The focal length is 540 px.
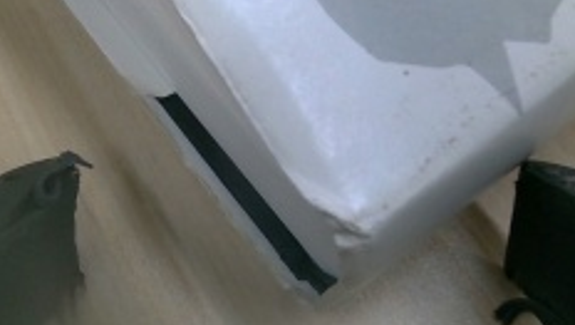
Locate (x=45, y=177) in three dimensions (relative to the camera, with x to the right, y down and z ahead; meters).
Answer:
(-0.035, 0.002, 0.075)

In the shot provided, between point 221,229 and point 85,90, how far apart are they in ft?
0.150

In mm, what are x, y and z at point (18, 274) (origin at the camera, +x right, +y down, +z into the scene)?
(-34, 14, 66)

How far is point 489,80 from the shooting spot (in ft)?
0.246

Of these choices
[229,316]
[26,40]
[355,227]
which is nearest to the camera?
[355,227]

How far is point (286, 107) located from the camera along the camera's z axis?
2.78 inches

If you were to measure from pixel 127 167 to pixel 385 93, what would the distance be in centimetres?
5.9

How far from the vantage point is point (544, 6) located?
0.082 metres

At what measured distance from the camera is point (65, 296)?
3.66 inches

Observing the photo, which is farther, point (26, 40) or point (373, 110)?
point (26, 40)

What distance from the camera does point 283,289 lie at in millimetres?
99

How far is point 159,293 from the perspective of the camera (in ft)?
0.318

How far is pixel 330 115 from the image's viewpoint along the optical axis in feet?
0.231

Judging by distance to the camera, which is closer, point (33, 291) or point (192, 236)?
point (33, 291)

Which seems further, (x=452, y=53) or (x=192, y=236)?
(x=192, y=236)

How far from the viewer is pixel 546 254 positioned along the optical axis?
0.268 feet

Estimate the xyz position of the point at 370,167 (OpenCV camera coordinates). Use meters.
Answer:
(0.010, 0.001, 0.068)

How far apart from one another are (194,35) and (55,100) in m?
0.056

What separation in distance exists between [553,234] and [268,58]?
1.88 inches

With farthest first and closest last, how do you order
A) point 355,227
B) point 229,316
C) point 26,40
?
point 26,40
point 229,316
point 355,227

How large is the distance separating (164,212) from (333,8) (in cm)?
5.2

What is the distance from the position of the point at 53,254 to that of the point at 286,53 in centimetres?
4.4

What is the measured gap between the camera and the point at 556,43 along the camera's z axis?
7.9 cm
